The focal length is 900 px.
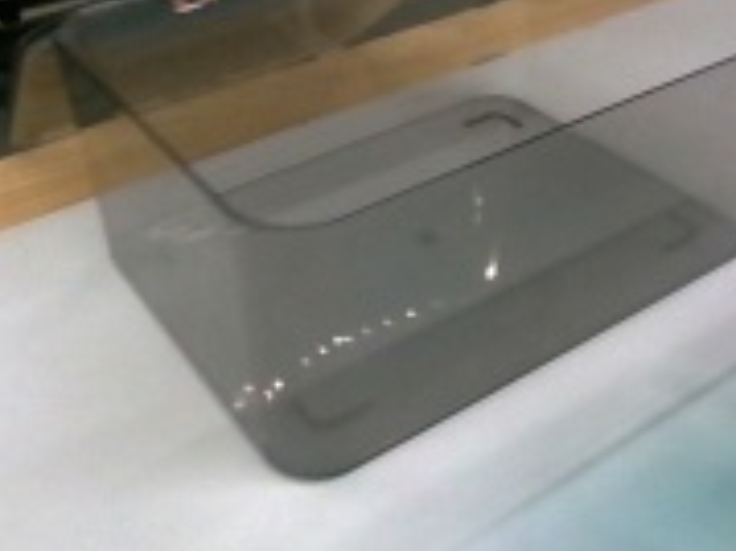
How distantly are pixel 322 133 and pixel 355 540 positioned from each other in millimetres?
225

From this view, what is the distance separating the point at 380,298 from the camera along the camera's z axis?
0.809 feet

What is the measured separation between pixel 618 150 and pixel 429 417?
0.10m

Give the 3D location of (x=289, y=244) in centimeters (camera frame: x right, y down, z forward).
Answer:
(-1.9, -0.8, 22.0)

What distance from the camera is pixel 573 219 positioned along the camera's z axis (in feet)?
0.92

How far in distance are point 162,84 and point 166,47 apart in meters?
0.02

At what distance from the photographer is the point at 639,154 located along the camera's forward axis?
11.06 inches

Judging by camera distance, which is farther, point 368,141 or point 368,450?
point 368,141

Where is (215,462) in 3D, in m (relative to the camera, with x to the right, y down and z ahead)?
(-0.049, 0.060, 0.286)

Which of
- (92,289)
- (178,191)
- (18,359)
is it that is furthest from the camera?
(92,289)

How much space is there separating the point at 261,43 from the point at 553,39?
0.15 meters

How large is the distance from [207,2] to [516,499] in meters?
0.23

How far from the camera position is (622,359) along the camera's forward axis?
12.56 inches

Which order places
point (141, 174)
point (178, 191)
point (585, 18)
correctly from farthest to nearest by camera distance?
point (585, 18) → point (141, 174) → point (178, 191)

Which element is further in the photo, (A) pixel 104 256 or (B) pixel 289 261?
(A) pixel 104 256

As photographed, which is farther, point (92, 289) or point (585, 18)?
point (585, 18)

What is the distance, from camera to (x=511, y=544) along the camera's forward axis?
10.26 inches

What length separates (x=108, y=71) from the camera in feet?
1.13

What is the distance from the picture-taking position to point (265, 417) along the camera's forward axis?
262mm

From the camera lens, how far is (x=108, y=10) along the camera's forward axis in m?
0.33

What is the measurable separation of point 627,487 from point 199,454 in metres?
0.14

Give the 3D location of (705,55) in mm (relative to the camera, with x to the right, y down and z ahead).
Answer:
(137, -90, 364)

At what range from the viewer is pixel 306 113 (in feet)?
1.38
